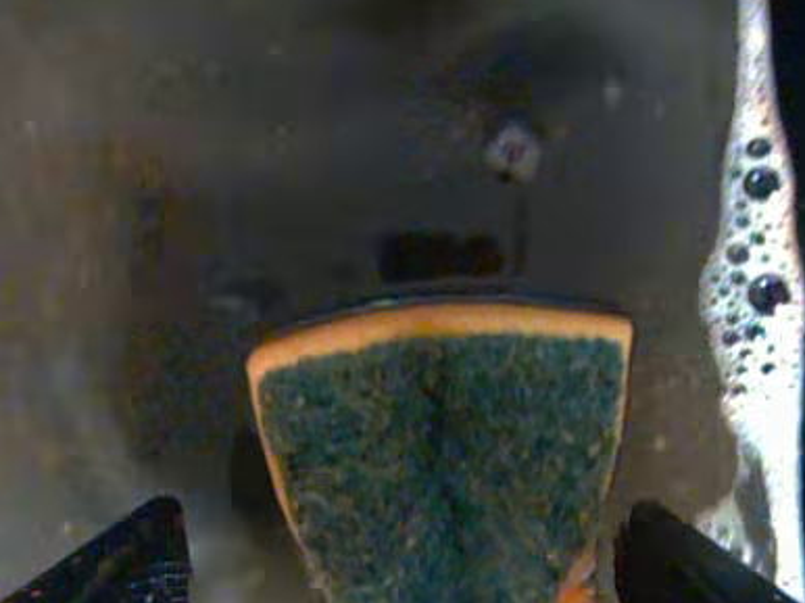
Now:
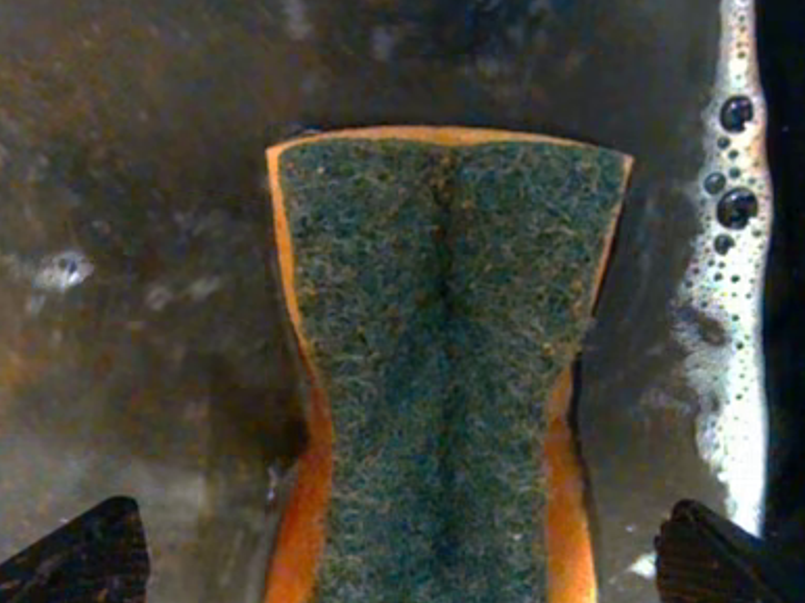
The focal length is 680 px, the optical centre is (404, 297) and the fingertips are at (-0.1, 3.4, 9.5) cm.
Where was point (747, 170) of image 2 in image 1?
[777, 253]
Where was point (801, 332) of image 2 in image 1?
out of view
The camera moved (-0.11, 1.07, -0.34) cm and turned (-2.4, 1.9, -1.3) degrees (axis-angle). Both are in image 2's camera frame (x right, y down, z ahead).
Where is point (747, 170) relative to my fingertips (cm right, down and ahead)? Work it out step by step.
Match in image 1: (777, 253)
Lens distortion: small
Without the rotation = (777, 253) rotated by (2.4, -1.9, 1.3) degrees = (751, 233)
Shift in y = 233 - 170 = 63 px
Pixels from centre = 233 - 297 = -64 px
Depth = (focal length * move down - pixels from centre * move ahead) / shift = (680 * 1.07 - (-64) * (-0.34)) / 63 = (727.6 - 21.76) / 63 = 705.84 / 63 = 11.2 cm
Right of the camera = (x - centre x) * depth / focal length = (747 - 404) * 11.2 / 680 = 5.6 cm
Down from the camera = (y - centre y) * depth / focal length = (170 - 297) * 11.2 / 680 = -2.1 cm
From the fingertips = (right, down, depth) - fingertips = (5.6, -2.1, 11.2) - (-0.1, 3.4, 9.5) = (5.7, -5.5, 1.7) cm
Between the fingers? no
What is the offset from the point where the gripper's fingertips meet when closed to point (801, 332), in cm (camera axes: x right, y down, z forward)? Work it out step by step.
Match in image 1: out of view, so can't triangulate
Depth ~ 11.0 cm
Right of the camera = (x - centre x) * depth / focal length = (801 - 404) * 11.0 / 680 = 6.4 cm
Down from the camera = (y - centre y) * depth / focal length = (332 - 297) * 11.0 / 680 = 0.6 cm
From the fingertips = (right, down, depth) - fingertips = (6.4, 0.6, 11.0) - (-0.1, 3.4, 9.5) = (6.5, -2.8, 1.5) cm
Between the fingers? no
